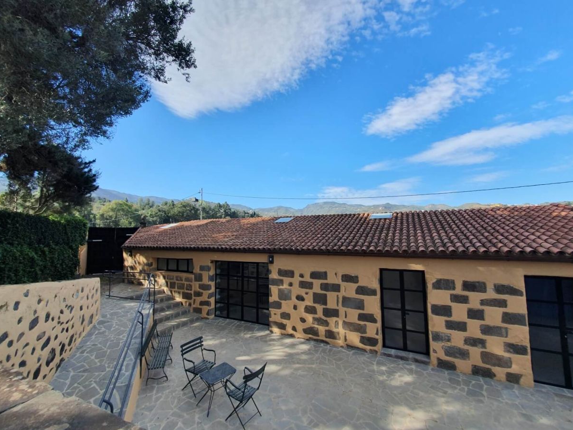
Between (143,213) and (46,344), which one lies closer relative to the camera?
(46,344)

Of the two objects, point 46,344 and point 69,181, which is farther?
point 69,181

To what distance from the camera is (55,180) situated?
37.5 ft

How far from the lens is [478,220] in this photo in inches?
306

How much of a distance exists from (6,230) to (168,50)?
809 cm

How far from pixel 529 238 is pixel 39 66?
1225 centimetres

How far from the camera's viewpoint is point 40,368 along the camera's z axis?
12.4ft

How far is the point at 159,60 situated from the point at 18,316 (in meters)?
9.36

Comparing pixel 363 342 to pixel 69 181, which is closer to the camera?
pixel 363 342

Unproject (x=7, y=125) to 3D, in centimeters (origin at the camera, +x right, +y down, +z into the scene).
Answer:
(-620, -198, 552)

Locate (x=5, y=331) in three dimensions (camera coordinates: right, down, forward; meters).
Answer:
(-3.37, 1.40, 2.97)

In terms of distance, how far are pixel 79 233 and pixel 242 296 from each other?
29.6ft

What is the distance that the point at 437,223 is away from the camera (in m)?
8.17

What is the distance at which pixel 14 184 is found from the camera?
10.9 m

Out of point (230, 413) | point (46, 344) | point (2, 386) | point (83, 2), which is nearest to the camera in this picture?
point (2, 386)

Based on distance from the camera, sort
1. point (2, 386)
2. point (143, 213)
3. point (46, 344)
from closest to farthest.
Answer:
point (2, 386) → point (46, 344) → point (143, 213)

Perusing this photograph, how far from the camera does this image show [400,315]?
724 cm

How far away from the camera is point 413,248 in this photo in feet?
20.9

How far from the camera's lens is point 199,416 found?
456 centimetres

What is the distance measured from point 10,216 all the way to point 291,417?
10.3 metres

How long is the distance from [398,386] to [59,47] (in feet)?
37.3

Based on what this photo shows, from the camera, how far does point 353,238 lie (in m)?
7.88

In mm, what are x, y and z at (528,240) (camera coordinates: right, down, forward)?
(5601, 589, 5787)
